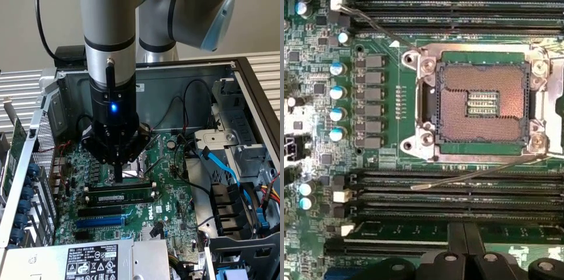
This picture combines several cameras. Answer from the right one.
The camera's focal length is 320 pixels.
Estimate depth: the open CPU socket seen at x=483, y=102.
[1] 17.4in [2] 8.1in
[2] 8.1in
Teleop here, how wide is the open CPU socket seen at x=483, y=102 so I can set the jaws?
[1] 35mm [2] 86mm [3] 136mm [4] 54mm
[2] 86mm
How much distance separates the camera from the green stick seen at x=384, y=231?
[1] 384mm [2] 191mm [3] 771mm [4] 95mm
[2] 191mm
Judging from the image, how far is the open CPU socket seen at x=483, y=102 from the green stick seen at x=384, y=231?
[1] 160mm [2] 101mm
[2] 101mm
